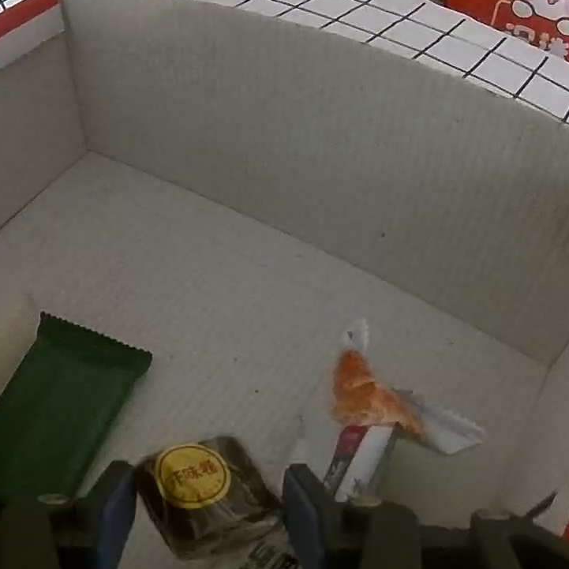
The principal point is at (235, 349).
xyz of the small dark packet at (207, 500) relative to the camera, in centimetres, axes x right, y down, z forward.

(-0.1, 3.7, 13.0)

